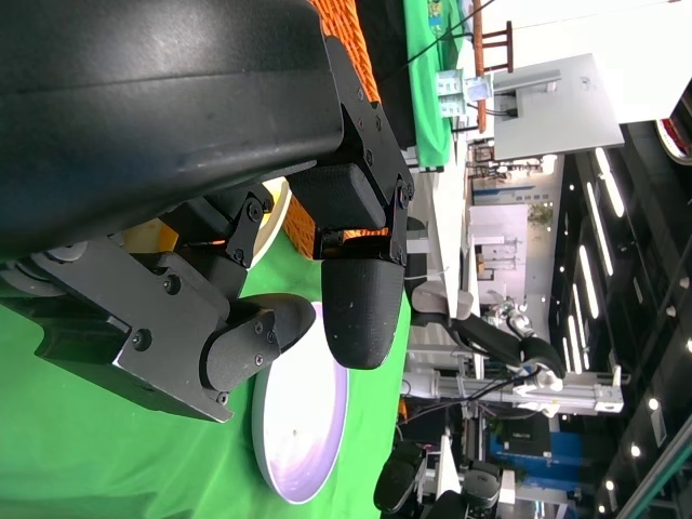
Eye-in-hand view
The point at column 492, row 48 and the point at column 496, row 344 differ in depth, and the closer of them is the point at column 492, row 48.
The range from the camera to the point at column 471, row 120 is 108.6 centimetres.
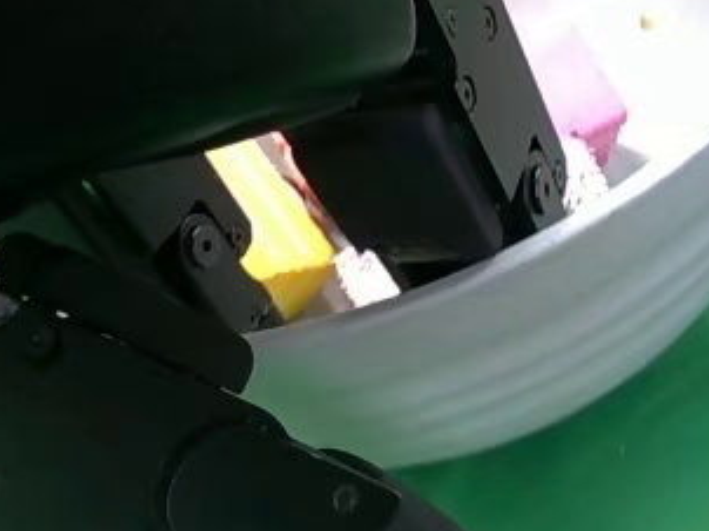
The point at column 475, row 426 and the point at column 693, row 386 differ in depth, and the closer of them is the point at column 475, row 426.
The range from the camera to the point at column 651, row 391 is 19.4 centimetres.
